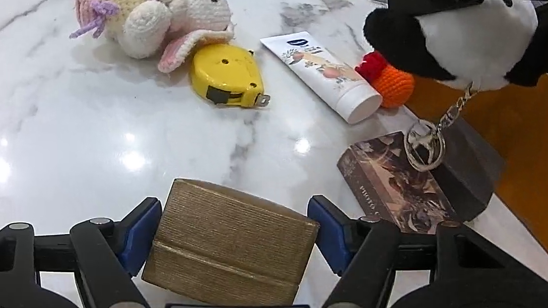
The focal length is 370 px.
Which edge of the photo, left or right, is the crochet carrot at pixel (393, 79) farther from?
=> Left
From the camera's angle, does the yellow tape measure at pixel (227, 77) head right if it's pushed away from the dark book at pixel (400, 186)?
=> No
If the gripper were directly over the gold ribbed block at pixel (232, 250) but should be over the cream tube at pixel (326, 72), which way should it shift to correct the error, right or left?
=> Right
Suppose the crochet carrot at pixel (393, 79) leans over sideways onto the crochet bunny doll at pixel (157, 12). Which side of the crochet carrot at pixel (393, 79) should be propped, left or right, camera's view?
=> Left
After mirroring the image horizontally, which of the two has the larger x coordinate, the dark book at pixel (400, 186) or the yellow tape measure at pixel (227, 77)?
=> The yellow tape measure
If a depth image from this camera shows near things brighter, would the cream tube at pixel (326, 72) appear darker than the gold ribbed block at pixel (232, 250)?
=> Yes
